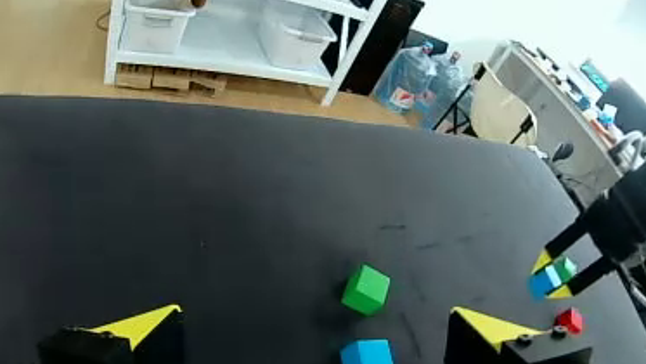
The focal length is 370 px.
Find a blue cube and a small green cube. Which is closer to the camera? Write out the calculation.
Blue cube: at (364, 361), depth ~ 25.5 cm
Small green cube: at (364, 293), depth ~ 30.1 cm
Comparison: 25.5 < 30.1
Closer to the camera: blue cube
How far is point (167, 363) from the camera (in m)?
0.092
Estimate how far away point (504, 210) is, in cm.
55.7
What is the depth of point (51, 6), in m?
1.565
